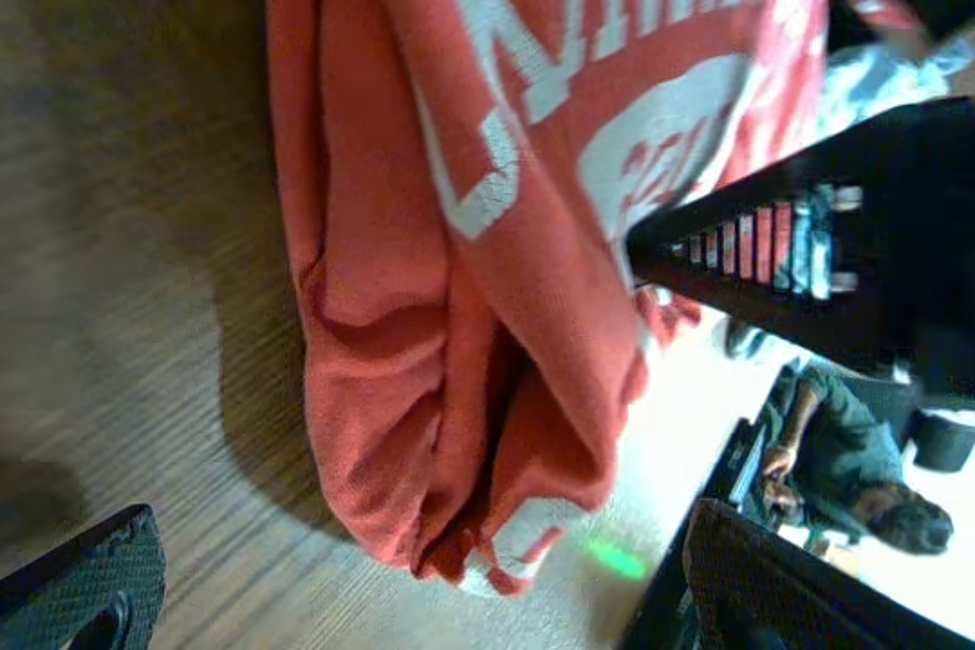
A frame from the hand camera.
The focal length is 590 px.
**Question:** aim check on the orange garment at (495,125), tolerance 4.1 cm
Options: No | Yes
**Answer:** No

**Question:** What's the remaining forward stroke to the orange garment? Round it.
**Answer:** 3 cm

